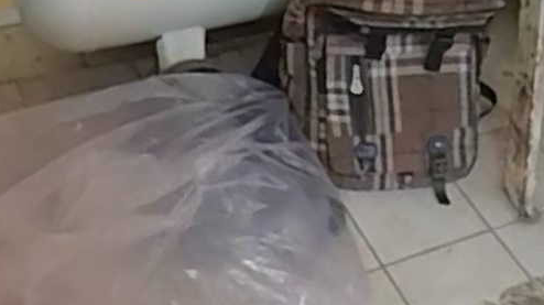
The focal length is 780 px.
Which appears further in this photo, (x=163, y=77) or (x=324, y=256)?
(x=163, y=77)

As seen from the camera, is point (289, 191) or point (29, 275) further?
point (289, 191)

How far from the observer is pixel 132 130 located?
102.2 cm

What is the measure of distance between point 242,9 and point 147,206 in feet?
1.213

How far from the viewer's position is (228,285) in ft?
3.153

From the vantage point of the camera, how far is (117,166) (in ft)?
2.899

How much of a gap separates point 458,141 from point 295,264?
350 millimetres

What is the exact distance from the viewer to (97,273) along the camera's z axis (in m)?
0.876

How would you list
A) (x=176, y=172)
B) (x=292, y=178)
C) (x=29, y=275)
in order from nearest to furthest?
(x=29, y=275) → (x=176, y=172) → (x=292, y=178)

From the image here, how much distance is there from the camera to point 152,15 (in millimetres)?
1121

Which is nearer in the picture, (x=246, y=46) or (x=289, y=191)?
(x=289, y=191)

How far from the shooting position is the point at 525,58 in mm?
1099

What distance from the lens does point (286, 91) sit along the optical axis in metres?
1.202

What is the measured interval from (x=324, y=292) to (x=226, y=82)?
0.341 m

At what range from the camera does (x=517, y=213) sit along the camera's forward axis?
1192 millimetres

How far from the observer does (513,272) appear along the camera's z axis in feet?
3.679

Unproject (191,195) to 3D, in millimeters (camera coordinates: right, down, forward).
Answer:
(-99, 53, 983)

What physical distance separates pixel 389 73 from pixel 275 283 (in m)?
0.392

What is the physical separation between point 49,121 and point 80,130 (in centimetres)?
4.1

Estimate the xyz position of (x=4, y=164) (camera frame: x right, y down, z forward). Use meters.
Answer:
(-0.293, 0.013, 0.898)

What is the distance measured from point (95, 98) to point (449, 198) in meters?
0.547

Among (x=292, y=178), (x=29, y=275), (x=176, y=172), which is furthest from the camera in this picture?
(x=292, y=178)

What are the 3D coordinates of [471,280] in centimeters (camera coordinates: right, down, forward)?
(28.9, 18.5, 111.3)
